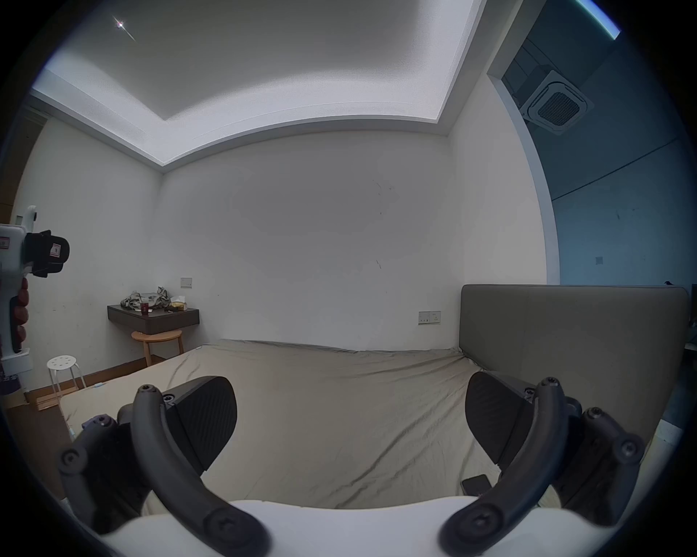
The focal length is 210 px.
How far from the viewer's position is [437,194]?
4.790 feet

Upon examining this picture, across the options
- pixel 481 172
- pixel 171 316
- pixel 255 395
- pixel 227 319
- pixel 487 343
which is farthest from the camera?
pixel 227 319

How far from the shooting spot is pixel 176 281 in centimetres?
162.0

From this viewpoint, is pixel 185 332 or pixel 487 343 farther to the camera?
pixel 185 332

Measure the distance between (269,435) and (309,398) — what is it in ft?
0.940

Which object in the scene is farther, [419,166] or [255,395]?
[419,166]

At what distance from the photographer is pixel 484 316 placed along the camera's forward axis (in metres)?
1.031

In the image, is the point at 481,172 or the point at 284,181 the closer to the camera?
the point at 481,172

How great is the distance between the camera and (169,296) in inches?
63.86

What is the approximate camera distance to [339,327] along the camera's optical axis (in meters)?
1.493

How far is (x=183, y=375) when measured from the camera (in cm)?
78.2

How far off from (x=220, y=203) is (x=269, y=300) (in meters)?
1.038

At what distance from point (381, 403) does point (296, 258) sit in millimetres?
1154

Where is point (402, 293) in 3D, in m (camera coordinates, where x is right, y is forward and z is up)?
(0.398, 1.464, -0.108)

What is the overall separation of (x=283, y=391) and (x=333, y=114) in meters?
2.125

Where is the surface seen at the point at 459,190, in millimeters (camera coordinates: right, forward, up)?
(904, 1419, 710)

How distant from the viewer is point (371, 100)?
146.4cm

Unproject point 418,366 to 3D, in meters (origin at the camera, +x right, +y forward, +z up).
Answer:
(0.423, 1.124, -0.527)

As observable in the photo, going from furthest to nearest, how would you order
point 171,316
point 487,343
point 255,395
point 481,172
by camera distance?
point 171,316
point 481,172
point 487,343
point 255,395

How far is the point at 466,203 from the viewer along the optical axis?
1.333 meters

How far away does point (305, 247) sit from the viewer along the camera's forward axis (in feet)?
5.011

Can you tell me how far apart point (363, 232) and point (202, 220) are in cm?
153.3

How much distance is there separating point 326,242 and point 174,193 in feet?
6.333
